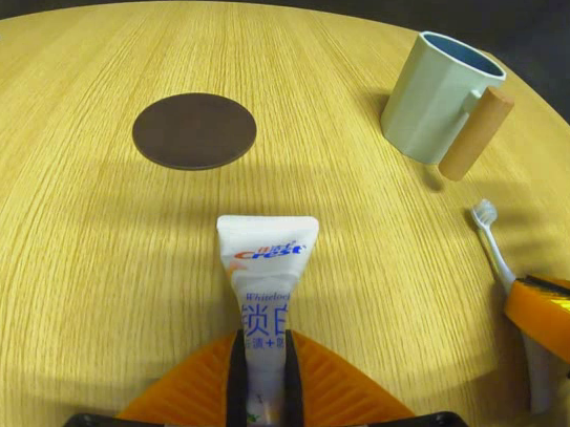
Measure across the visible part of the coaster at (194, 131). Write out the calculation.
Actual span: about 9.2 cm
Edges: (132, 131), (256, 131)
Apparent span = 256 - 132 = 124 px
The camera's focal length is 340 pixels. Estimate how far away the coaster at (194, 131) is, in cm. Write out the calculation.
Depth = focal length * actual span / apparent span = 340 * 9.2 / 124 = 25.2 cm
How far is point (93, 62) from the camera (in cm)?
30.5
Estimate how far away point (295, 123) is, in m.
0.261
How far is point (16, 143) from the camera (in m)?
0.215
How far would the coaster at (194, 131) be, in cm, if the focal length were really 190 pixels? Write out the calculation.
Depth = focal length * actual span / apparent span = 190 * 9.2 / 124 = 14.1 cm
